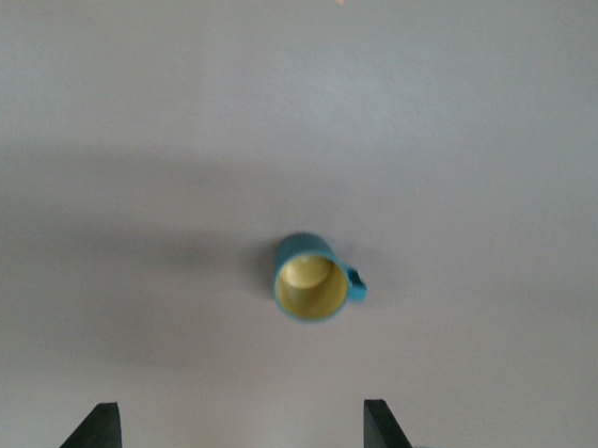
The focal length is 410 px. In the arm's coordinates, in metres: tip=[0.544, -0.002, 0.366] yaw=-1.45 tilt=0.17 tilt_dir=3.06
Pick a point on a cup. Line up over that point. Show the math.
Cup: at (315, 283)
Going straight down, the gripper lands at: (267, 223)
Gap right in the image ~ 0.059 m
Gap up in the image ~ -0.075 m
Image right, in the arm's axes = (cos(yaw), sin(yaw)) = (cos(-1.45), sin(-1.45)) = (0.121, -0.993)
Image up, in the arm's axes = (-sin(yaw), cos(yaw)) = (0.993, 0.121)
Move = gap right * image right + gap up * image up = 0.059 * (0.121, -0.993) + (-0.075) * (0.993, 0.121) = (-0.067, -0.068) m
New position = tip + move = (0.544, -0.002) + (-0.067, -0.068) = (0.477, -0.070) m
Distance to move = sqrt((-0.067)**2 + (-0.068)**2) = 0.095 m
Lined up to begin with (within 0.02 m)? 0.095 >= 0.02, so no
